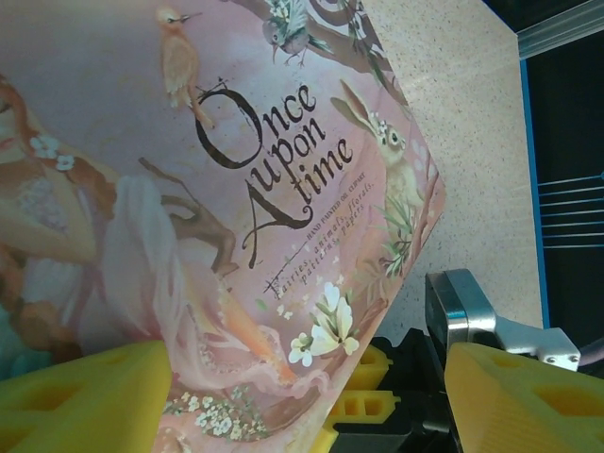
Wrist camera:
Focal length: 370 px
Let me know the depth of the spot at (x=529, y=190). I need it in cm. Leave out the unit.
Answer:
59.2
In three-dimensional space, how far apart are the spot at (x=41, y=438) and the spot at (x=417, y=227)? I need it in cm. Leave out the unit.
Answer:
17.9
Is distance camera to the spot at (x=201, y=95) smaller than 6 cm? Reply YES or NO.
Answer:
NO
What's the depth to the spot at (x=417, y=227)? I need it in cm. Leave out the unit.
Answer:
19.8
